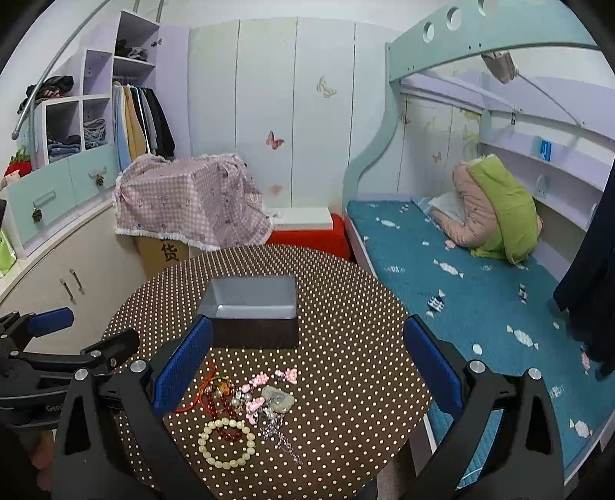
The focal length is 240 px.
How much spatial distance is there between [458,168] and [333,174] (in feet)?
2.84

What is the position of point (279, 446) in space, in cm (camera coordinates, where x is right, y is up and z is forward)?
(-3.2, -22.1, 19.8)

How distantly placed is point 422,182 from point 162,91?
6.671ft

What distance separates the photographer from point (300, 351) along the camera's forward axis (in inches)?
12.79

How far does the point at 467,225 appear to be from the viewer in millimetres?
1082

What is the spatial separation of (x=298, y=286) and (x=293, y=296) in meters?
0.07

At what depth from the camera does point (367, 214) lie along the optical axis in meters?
1.50

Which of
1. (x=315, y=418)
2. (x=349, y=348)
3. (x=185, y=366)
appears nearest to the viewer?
(x=185, y=366)

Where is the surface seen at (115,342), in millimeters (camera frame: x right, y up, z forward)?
(-119, -57, 102)

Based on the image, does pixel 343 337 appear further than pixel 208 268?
No

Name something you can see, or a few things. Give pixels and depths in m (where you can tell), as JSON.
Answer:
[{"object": "open grey tin box", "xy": [251, 308], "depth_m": 0.399}, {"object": "cream bead bracelet", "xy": [227, 442]}, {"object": "dark red bead strand", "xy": [220, 403]}, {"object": "pale stone pendant", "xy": [277, 398], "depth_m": 0.249}, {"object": "thin silvery chain", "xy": [282, 442]}, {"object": "bed", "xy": [462, 291], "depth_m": 0.830}]

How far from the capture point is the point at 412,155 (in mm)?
1528

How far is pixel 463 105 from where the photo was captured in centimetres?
127.2

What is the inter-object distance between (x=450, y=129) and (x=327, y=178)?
1.06m

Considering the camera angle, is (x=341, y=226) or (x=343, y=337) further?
(x=341, y=226)

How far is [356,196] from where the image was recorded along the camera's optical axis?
1.68 metres

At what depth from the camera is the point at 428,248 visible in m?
1.14

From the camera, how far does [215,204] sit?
3.823ft
